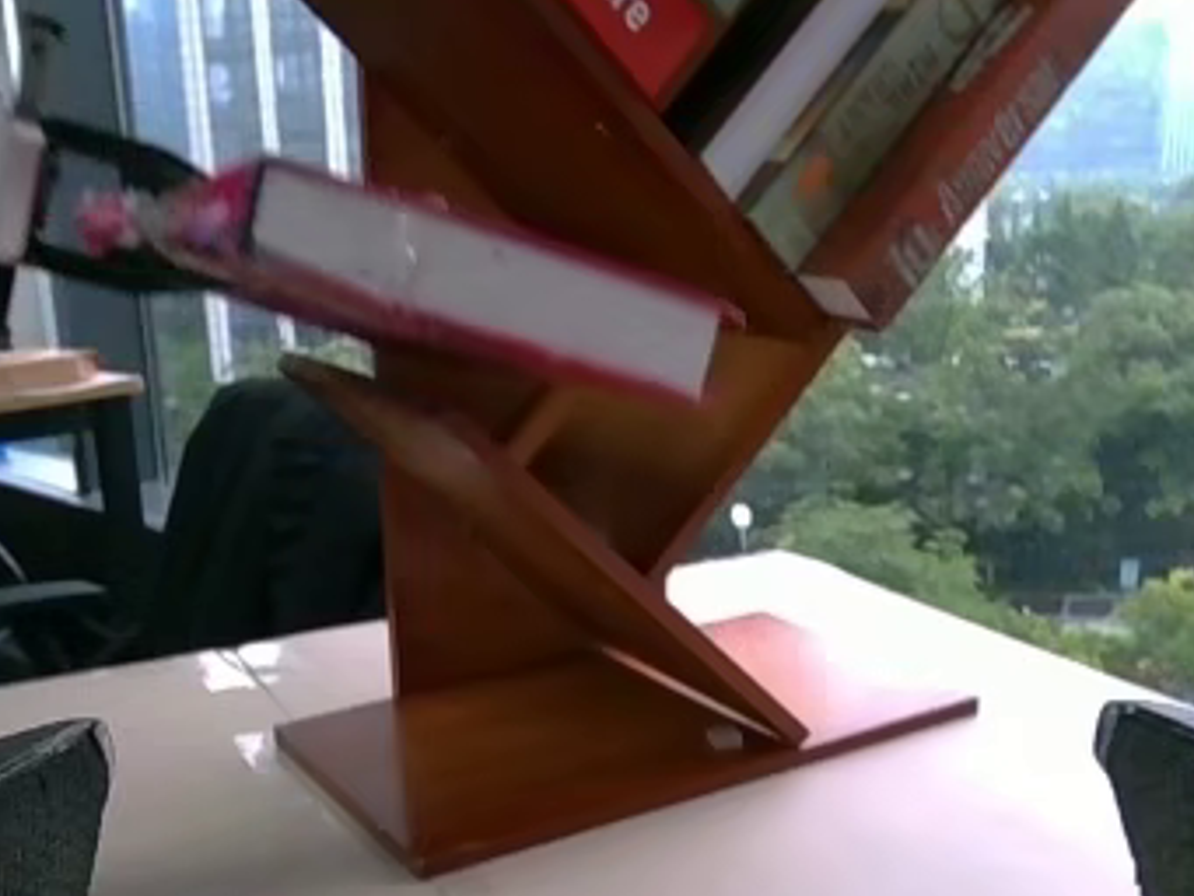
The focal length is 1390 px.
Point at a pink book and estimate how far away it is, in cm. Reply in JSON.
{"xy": [369, 264], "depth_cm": 39.2}
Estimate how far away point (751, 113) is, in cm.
49.1
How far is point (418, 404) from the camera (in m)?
0.51
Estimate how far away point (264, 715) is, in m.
0.65
